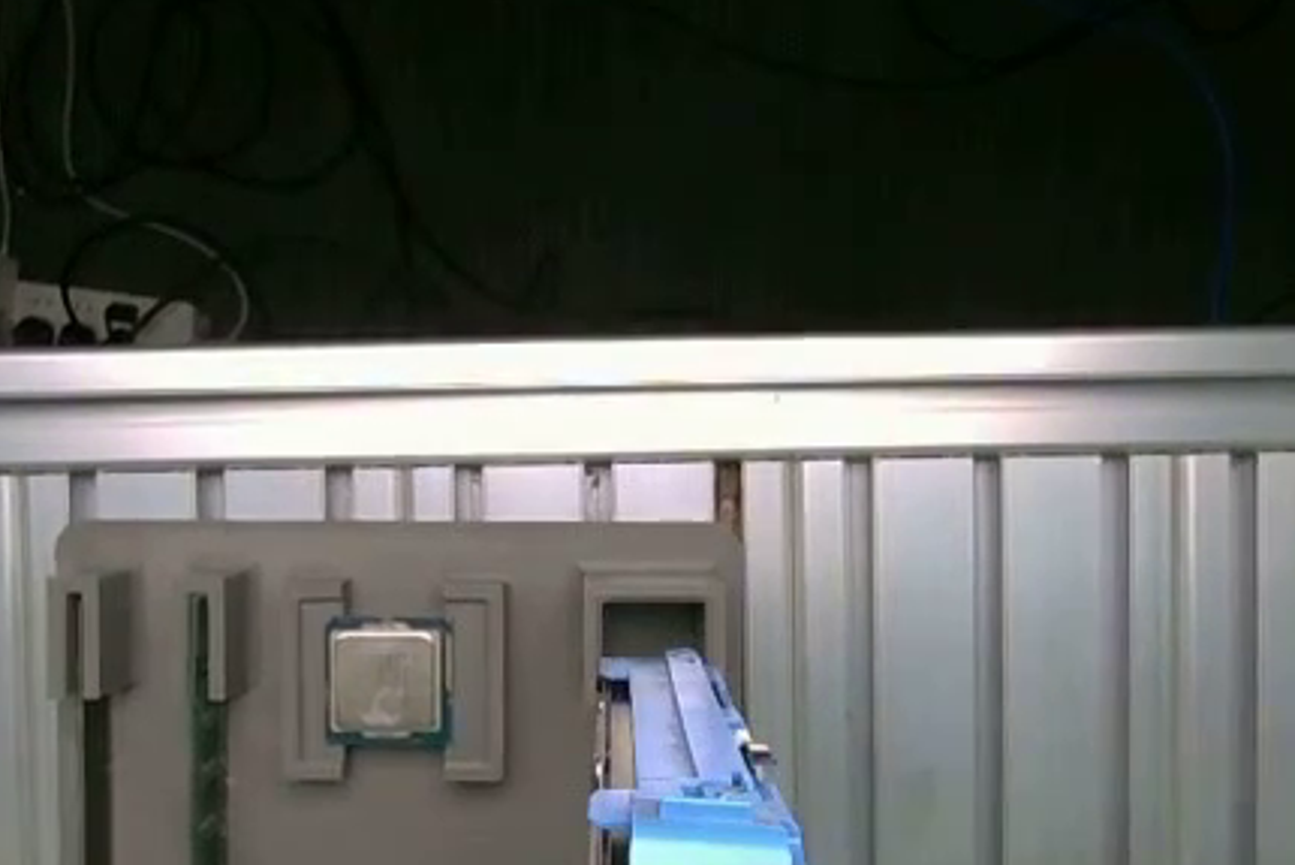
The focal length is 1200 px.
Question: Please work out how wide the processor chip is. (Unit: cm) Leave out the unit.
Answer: 3.4

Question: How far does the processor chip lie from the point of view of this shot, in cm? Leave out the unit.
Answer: 34.7

